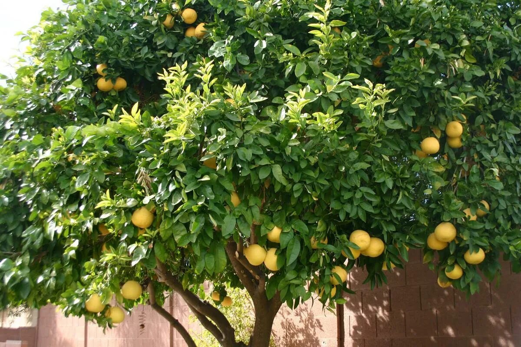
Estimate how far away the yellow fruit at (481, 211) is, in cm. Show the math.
Opposite edges: (485, 200), (479, 216)
Actual size ≈ 11.2 cm
Size in pixels = √((485 − 479)² + (216 − 200)²) = 17 px
Focal length ≈ 580 px
Distance from the camera = focal length × actual size ÷ size in pixels = 580 × 11.2 ÷ 17 = 382.1 cm
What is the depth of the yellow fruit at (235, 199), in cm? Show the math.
Opposite edges: (231, 192), (238, 205)
Actual size ≈ 8.3 cm
Size in pixels = √((238 − 231)² + (205 − 192)²) = 15 px
Distance from the camera = focal length × actual size ÷ size in pixels = 580 × 8.3 ÷ 15 = 320.9 cm
